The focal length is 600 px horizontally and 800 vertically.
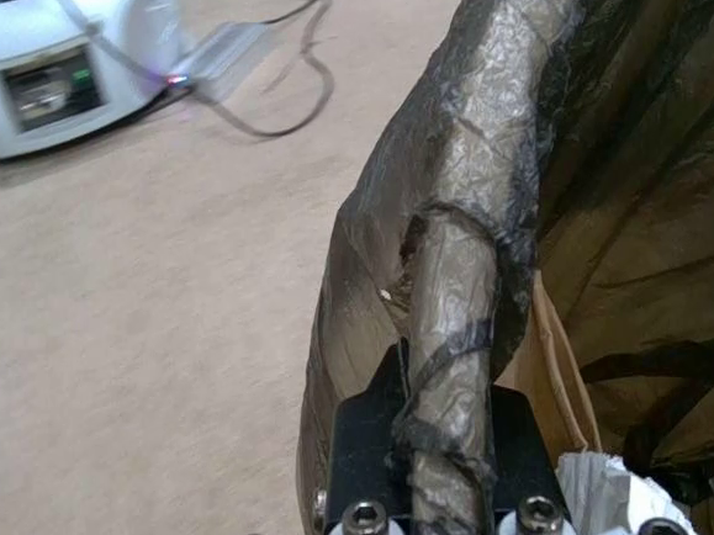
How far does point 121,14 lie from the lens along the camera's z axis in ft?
3.92

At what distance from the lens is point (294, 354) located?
78.3 centimetres

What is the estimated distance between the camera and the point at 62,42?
1.15m

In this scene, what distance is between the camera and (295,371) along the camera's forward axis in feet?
2.51

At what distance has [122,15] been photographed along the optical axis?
3.938 ft

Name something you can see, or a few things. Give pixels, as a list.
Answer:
- bag liner (450, 291)

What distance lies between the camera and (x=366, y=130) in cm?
113.0
